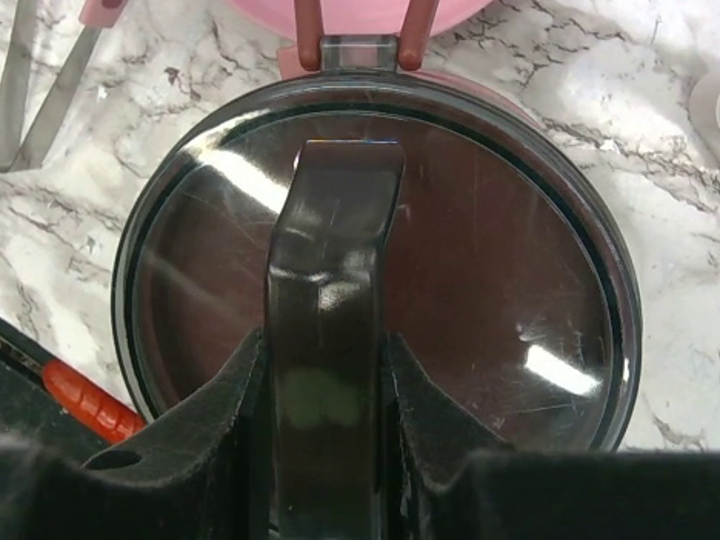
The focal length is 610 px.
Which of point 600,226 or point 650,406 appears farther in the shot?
point 650,406

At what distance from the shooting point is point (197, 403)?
9.6cm

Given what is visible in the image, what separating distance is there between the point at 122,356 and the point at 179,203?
0.051 metres

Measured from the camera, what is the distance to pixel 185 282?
16.7 cm

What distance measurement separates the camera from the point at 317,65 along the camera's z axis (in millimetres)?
143

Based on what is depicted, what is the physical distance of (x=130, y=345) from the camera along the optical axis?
0.567 ft

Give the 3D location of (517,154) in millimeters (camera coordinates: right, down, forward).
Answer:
(36, -26, 138)

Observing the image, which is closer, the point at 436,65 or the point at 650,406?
the point at 436,65

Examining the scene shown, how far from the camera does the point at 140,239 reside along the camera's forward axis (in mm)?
160

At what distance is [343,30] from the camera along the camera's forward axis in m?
0.295

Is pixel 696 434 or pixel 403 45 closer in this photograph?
pixel 403 45

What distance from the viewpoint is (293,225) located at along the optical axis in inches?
4.83

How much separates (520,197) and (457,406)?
0.218ft

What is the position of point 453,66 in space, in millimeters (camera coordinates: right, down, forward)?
(47, -104, 305)

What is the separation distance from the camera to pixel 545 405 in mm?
162

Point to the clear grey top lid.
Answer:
(517, 293)

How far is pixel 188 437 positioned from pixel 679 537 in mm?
65

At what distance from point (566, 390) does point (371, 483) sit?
0.202 feet
